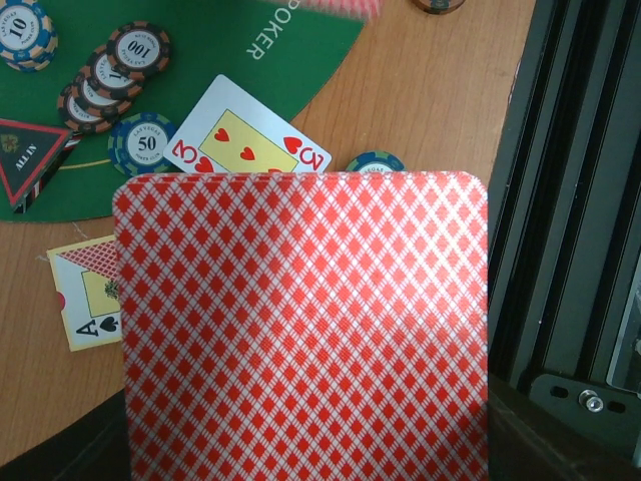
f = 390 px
Quick one: depth of the spot at pixel (405, 257)?
7.0cm
between the spot at pixel (153, 372) and the spot at pixel (592, 258) which is further from camera
the spot at pixel (592, 258)
Estimate the camera's range to the spot at pixel (194, 386).
6.7cm
The spot at pixel (148, 445) is how far from the spot at pixel (405, 257)?
5.5cm
